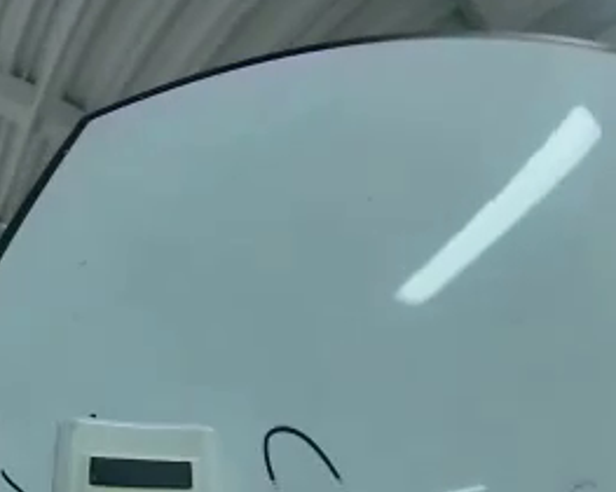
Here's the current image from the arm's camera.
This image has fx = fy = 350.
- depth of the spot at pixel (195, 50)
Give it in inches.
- 57.6 in
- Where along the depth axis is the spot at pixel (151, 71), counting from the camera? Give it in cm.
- 148.4 cm
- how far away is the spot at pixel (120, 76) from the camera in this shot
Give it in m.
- 1.465 m
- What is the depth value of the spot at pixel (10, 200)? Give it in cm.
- 172.5 cm
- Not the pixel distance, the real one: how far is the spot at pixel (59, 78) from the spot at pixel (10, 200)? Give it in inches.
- 35.9 in
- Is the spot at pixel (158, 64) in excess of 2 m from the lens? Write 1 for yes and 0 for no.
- 0
